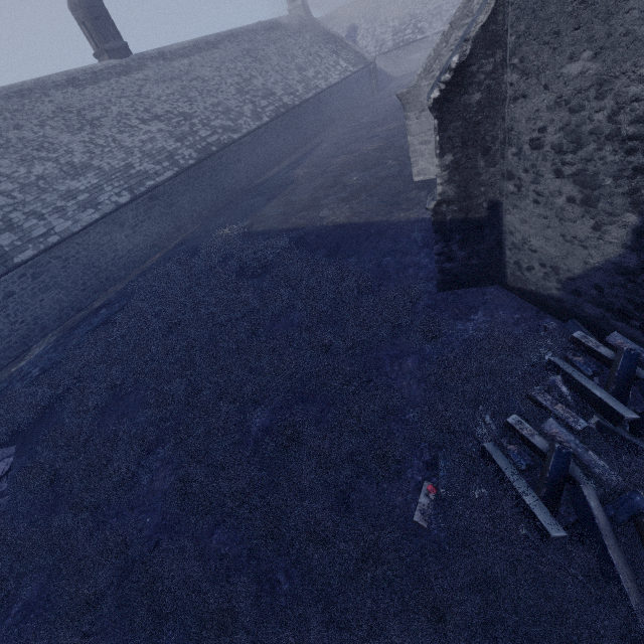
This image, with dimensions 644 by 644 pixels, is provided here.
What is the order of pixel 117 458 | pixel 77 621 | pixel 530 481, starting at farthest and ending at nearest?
pixel 117 458, pixel 77 621, pixel 530 481

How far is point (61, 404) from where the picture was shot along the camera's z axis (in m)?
9.62

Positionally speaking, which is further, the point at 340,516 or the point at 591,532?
the point at 340,516

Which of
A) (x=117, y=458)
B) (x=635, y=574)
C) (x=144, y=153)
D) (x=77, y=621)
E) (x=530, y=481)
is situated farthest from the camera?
(x=144, y=153)

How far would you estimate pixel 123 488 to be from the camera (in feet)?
20.6

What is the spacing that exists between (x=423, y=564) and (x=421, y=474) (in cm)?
119

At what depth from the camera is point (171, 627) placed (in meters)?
4.43

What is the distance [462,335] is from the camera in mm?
6734

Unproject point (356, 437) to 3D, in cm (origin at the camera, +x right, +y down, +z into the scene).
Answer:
(58, 193, 540)

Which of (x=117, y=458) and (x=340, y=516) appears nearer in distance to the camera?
(x=340, y=516)

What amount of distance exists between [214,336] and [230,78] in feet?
79.2

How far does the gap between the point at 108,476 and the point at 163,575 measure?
2.76m

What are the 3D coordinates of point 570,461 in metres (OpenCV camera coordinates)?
(3.05, 1.71, 3.96)

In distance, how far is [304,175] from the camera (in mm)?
20078

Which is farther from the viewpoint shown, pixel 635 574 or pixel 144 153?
pixel 144 153

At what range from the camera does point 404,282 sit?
8.73 meters

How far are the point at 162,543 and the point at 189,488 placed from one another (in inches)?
34.9

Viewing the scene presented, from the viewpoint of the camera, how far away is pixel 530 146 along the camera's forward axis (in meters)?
5.13

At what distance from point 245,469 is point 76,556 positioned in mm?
3087

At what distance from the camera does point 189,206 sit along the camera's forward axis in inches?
749

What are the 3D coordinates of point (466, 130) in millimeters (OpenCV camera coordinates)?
(2514, -3337, 5605)

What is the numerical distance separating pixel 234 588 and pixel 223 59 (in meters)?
32.5

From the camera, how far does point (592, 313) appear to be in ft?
18.0
